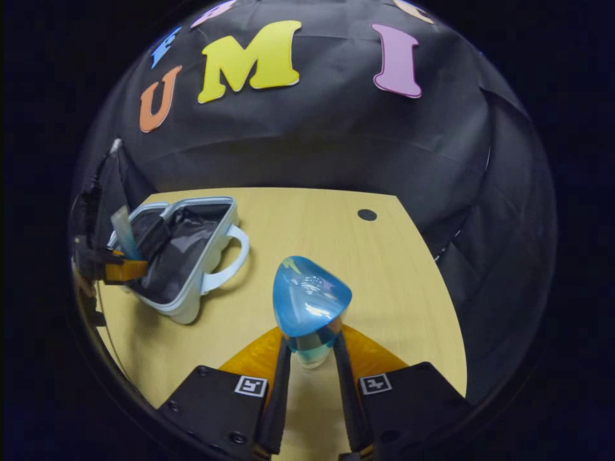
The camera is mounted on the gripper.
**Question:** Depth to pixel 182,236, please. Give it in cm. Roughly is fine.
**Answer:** Roughly 42 centimetres.

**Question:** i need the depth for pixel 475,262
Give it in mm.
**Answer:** Roughly 642 millimetres from the viewpoint.

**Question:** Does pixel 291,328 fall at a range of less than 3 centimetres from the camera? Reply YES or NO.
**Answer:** NO

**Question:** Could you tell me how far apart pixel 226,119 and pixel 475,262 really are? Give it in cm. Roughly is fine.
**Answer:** Looks like 113 centimetres.

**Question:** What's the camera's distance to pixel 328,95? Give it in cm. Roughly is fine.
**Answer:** Roughly 43 centimetres from the viewpoint.

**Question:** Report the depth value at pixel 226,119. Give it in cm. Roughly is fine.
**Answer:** The depth is 50 centimetres.

